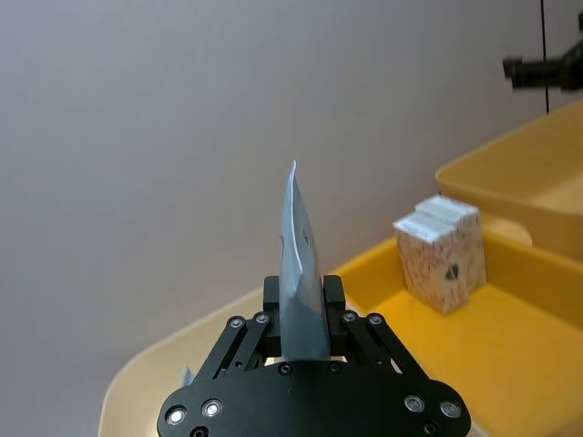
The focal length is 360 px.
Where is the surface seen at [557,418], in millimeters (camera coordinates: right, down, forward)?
(156, 116, 208)

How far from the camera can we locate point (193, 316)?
15.85 inches

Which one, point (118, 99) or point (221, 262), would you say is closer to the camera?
point (118, 99)

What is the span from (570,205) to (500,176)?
10.3cm

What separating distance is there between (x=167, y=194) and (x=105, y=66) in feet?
0.406

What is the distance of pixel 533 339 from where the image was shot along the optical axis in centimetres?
33.5

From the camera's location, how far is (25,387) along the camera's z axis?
0.361 m

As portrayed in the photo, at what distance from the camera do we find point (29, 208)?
0.318 m

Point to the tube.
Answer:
(300, 246)

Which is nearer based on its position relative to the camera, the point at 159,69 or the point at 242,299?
the point at 159,69

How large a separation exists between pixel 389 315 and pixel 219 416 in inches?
13.93

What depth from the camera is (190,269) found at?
386 millimetres

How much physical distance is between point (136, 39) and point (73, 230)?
0.604 feet

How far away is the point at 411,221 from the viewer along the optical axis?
39.5 cm

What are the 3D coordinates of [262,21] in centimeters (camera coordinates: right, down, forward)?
(-2.7, -19.1, 34.1)

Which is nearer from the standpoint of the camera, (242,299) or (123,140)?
(123,140)

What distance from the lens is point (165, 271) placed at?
37.7 cm

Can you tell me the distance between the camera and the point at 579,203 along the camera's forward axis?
1.567ft
